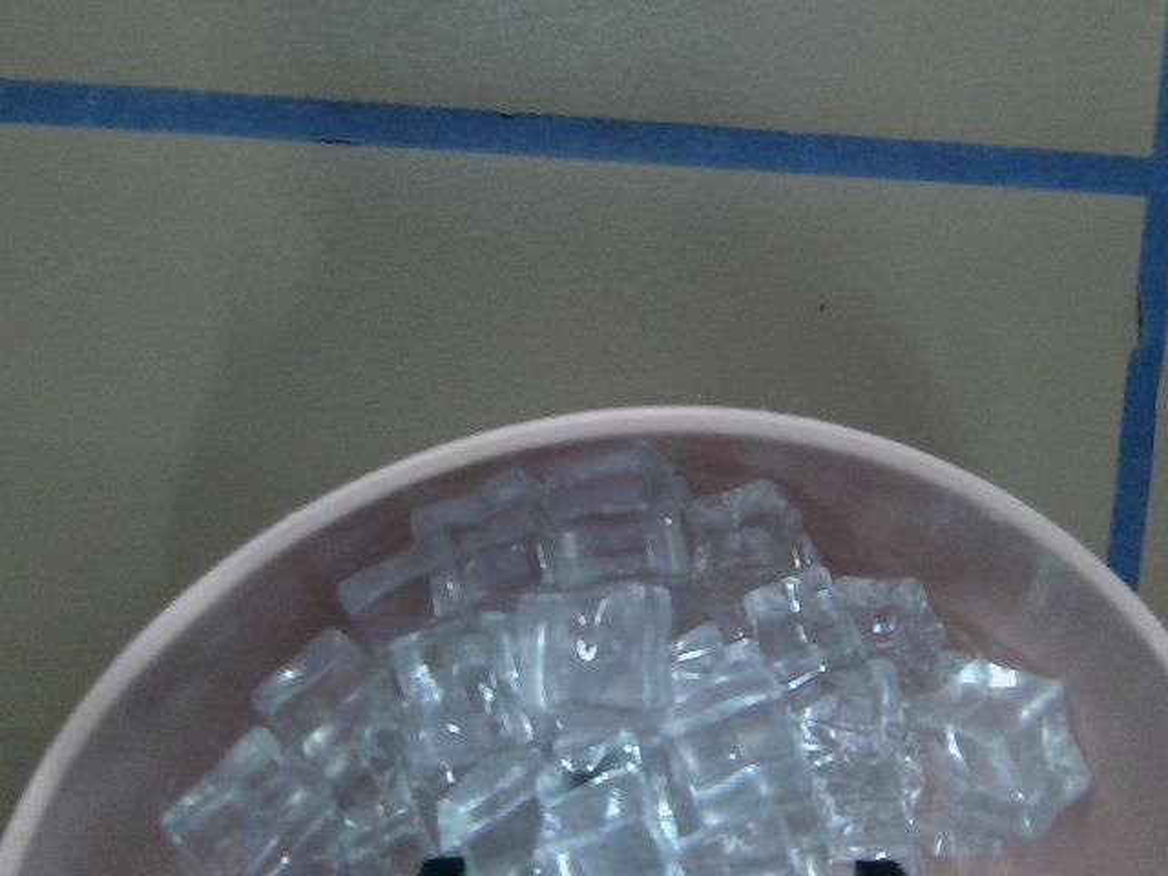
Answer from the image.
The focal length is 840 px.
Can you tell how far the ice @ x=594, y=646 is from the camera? Roughly 0.153 m
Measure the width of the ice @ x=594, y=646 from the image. Roughly 0.028 m
